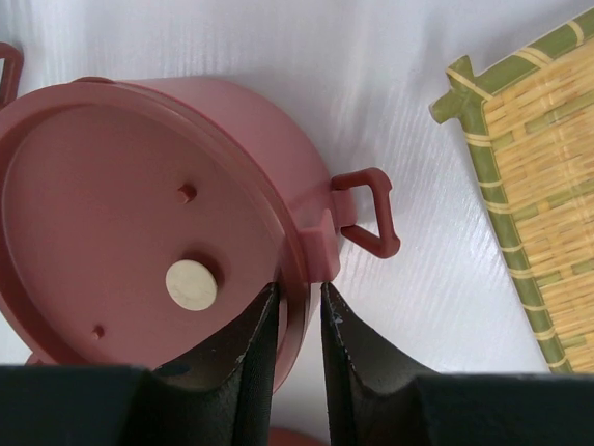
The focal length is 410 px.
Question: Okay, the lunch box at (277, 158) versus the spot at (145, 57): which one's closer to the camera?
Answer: lunch box at (277, 158)

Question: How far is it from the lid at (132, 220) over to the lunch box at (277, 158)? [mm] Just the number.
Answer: 62

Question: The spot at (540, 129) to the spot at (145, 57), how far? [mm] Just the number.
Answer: 180

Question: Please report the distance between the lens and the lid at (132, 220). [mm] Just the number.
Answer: 158

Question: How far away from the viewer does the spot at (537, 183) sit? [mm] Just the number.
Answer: 163

